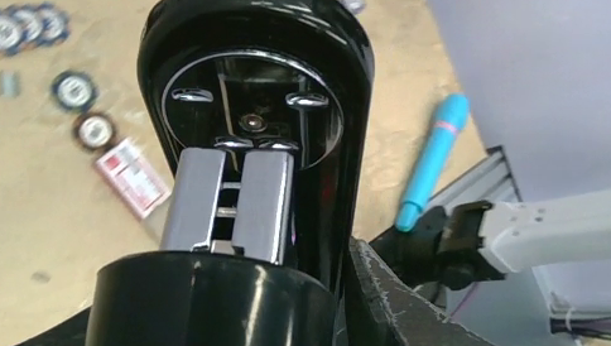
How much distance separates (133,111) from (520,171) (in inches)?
24.91

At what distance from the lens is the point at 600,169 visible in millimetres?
788

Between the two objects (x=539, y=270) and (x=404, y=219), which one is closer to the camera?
(x=404, y=219)

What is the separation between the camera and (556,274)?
91.6 centimetres

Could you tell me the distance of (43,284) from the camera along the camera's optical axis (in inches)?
17.76

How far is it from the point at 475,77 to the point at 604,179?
0.806 feet

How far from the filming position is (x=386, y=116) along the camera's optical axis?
0.753 m

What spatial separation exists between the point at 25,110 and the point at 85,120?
1.94 inches

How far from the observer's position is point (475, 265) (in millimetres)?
604

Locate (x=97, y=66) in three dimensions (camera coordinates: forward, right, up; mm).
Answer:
(509, -196, 101)

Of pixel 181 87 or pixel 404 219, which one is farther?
pixel 404 219

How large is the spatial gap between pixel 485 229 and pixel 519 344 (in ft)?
1.161

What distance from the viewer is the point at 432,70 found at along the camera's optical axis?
83.7cm

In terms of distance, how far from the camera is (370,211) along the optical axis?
700 mm

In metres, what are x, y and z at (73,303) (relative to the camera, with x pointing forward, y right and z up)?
(0.464, -0.197, -0.111)

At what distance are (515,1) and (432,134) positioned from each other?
23.0 centimetres

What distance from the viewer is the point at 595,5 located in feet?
2.325

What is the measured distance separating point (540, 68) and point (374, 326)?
80.1 cm

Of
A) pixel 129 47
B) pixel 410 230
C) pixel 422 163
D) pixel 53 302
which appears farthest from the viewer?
pixel 422 163

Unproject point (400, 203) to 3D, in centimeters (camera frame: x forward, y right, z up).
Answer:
(73.3, 12.8, -4.1)

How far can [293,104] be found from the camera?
8.2cm

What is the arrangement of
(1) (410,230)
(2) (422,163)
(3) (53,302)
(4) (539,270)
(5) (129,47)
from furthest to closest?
(4) (539,270) → (2) (422,163) → (1) (410,230) → (5) (129,47) → (3) (53,302)

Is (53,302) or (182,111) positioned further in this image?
(53,302)
